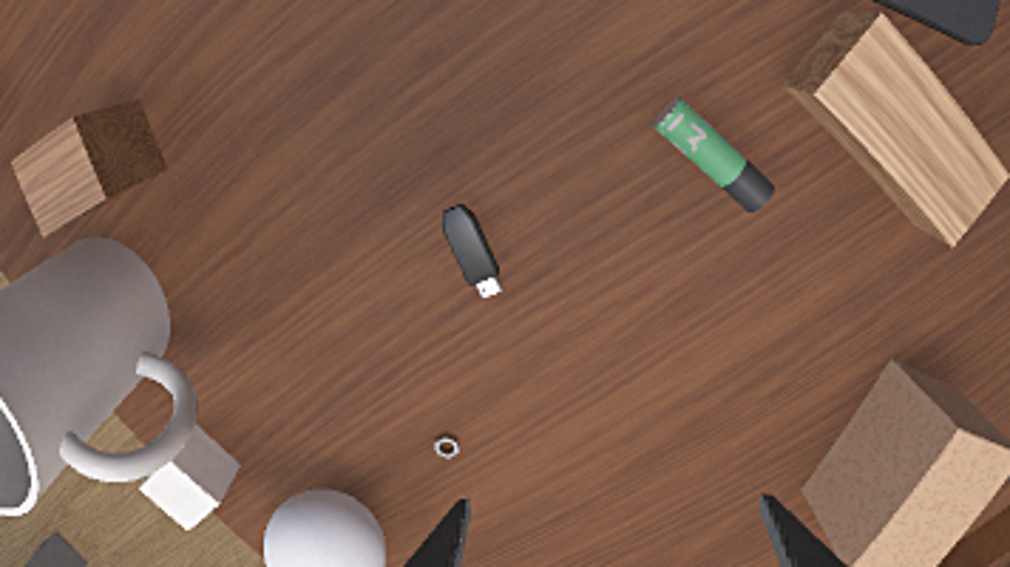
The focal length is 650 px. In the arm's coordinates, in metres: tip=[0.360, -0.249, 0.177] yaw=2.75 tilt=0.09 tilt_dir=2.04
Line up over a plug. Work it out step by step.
Plug: pixel (472, 250)
Spot straight below the gripper: (577, 302)
Error right in the picture ≈ -0.040 m
Error up in the picture ≈ 0.024 m
Picture right, in the arm's axes = (cos(yaw), sin(yaw)) = (cos(2.75), sin(2.75)) = (-0.924, 0.382)
Picture up, in the arm's axes = (-sin(yaw), cos(yaw)) = (-0.382, -0.924)
Move = error right × picture right + error up × picture up = -0.040 × (-0.924, 0.382) + 0.024 × (-0.382, -0.924) = (0.028, -0.037) m
New position = tip + move = (0.360, -0.249) + (0.028, -0.037) = (0.388, -0.286) m
Distance to move = √(0.028² + (-0.037)²) = 0.046 m
Lined up before the move (within 0.02 m)? 0.046 ≥ 0.02, so no
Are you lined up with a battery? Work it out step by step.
Battery: pixel (713, 154)
Spot straight below the gripper: (577, 302)
Error right in the picture ≈ 0.046 m
Error up in the picture ≈ 0.061 m
Picture right, in the arm's axes = (cos(yaw), sin(yaw)) = (cos(2.75), sin(2.75)) = (-0.924, 0.382)
Picture up, in the arm's axes = (-sin(yaw), cos(yaw)) = (-0.382, -0.924)
Move = error right × picture right + error up × picture up = 0.046 × (-0.924, 0.382) + 0.061 × (-0.382, -0.924) = (-0.066, -0.039) m
New position = tip + move = (0.360, -0.249) + (-0.066, -0.039) = (0.294, -0.288) m
Distance to move = √((-0.066)² + (-0.039)²) = 0.077 m
Lined up (within 0.02 m)? 0.077 ≥ 0.02, so no
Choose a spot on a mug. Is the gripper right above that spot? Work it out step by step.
Mug: pixel (46, 378)
Spot straight below the gripper: (577, 302)
Error right in the picture ≈ -0.181 m
Error up in the picture ≈ 0.013 m (as if seen from straight overhead; perspective puts the point's pixel below the landing spot)
Picture right, in the arm's axes = (cos(yaw), sin(yaw)) = (cos(2.75), sin(2.75)) = (-0.924, 0.382)
Picture up, in the arm's axes = (-sin(yaw), cos(yaw)) = (-0.382, -0.924)
Move = error right × picture right + error up × picture up = -0.181 × (-0.924, 0.382) + 0.013 × (-0.382, -0.924) = (0.162, -0.081) m
New position = tip + move = (0.360, -0.249) + (0.162, -0.081) = (0.522, -0.330) m
Distance to move = √(0.162² + (-0.081)²) = 0.181 m
Lined up (within 0.02 m)? 0.181 ≥ 0.02, so no
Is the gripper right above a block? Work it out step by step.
Block: pixel (897, 123)
Spot straight below the gripper: (577, 302)
Error right in the picture ≈ 0.111 m
Error up in the picture ≈ 0.078 m
Picture right, in the arm's axes = (cos(yaw), sin(yaw)) = (cos(2.75), sin(2.75)) = (-0.924, 0.382)
Picture up, in the arm's axes = (-sin(yaw), cos(yaw)) = (-0.382, -0.924)
Move = error right × picture right + error up × picture up = 0.111 × (-0.924, 0.382) + 0.078 × (-0.382, -0.924) = (-0.132, -0.030) m
New position = tip + move = (0.360, -0.249) + (-0.132, -0.030) = (0.228, -0.279) m
Distance to move = √((-0.132)² + (-0.030)²) = 0.135 m
Lined up (within 0.02 m)? 0.135 ≥ 0.02, so no
